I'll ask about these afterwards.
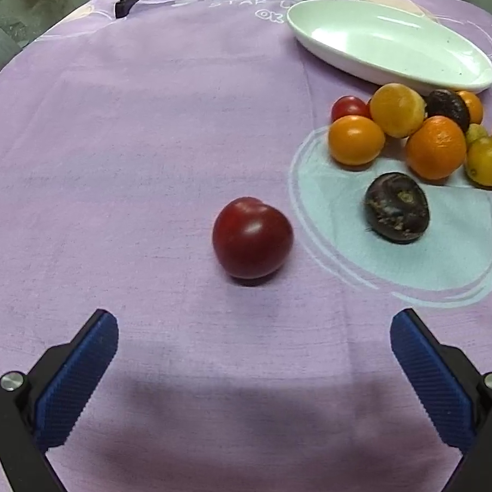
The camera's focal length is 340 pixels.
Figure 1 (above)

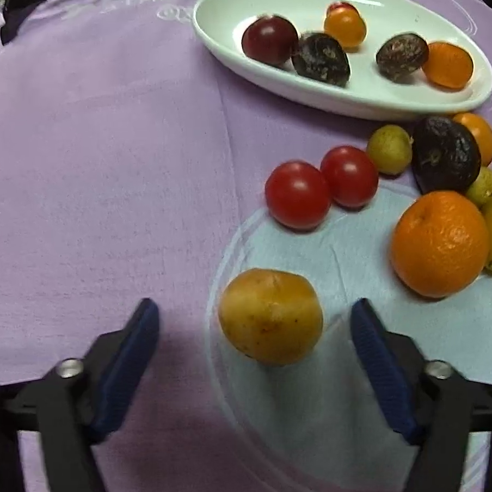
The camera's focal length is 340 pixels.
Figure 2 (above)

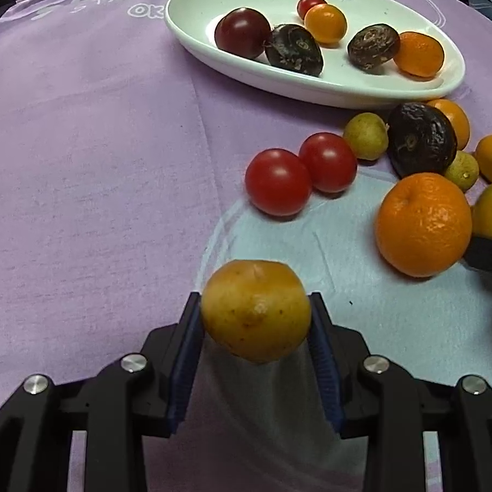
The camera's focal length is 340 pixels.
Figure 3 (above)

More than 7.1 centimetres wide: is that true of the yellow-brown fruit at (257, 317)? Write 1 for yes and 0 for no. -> 0
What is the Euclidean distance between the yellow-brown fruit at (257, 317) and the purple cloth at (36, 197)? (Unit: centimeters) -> approx 13.7 centimetres
